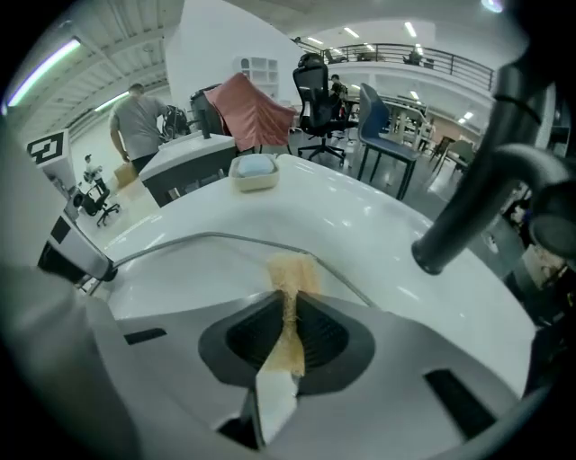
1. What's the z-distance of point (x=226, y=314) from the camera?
0.065 metres.
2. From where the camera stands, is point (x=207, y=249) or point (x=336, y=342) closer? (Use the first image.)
Point (x=336, y=342).
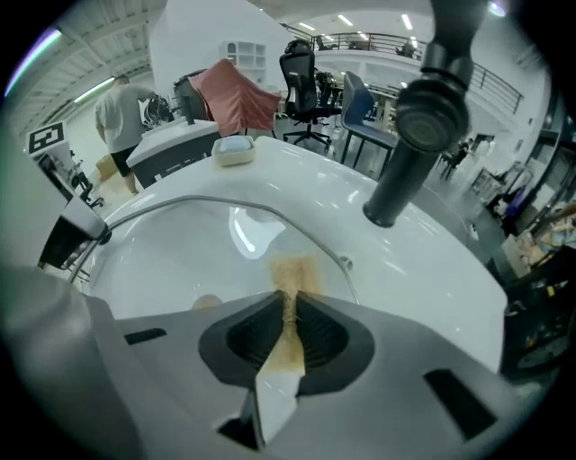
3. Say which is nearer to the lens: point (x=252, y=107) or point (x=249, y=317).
Point (x=249, y=317).
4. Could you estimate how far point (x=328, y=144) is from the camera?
1.415 metres.
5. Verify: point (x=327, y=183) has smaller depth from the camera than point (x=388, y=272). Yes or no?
No.
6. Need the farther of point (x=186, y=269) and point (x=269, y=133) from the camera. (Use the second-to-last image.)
Point (x=269, y=133).
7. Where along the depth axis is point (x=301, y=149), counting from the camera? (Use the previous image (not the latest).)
1.627 metres.
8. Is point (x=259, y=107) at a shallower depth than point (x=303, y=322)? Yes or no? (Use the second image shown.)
No.
